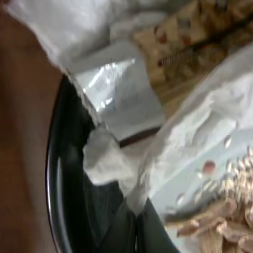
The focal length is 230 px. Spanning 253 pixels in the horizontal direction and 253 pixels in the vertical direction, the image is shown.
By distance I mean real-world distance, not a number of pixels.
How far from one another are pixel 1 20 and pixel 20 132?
56 millimetres

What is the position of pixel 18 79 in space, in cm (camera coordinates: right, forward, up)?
(-5.5, 11.9, 2.4)

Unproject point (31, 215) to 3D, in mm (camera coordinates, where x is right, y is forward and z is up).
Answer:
(-59, 145, -55)

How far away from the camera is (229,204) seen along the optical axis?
0.439 ft

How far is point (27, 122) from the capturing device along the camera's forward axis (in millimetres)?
126

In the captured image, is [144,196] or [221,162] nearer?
[144,196]

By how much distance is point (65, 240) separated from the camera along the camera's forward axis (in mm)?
125

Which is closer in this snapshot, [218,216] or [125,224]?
[125,224]

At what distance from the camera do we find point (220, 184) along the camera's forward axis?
0.133 meters

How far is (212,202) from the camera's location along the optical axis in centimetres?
13.6

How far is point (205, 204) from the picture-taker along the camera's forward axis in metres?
0.137

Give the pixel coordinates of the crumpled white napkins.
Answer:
(251,92)

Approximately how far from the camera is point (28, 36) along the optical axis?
0.112 metres

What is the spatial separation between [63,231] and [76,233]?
10 millimetres

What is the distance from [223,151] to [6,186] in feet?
0.421

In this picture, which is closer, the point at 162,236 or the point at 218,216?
the point at 162,236

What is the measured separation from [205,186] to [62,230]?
0.276ft

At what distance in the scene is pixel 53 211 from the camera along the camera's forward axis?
0.118 metres

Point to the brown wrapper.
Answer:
[195, 38]
